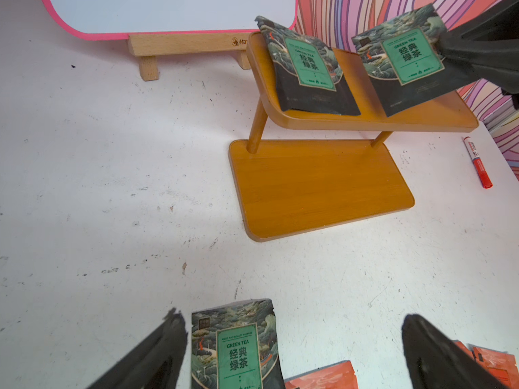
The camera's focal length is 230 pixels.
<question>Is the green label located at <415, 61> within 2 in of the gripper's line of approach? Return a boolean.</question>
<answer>False</answer>
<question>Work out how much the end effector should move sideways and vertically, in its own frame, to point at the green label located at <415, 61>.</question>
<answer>It's 4.2 in right and 3.9 in up in the gripper's frame.</answer>
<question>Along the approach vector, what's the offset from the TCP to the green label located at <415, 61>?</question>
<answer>6.5 in more.</answer>
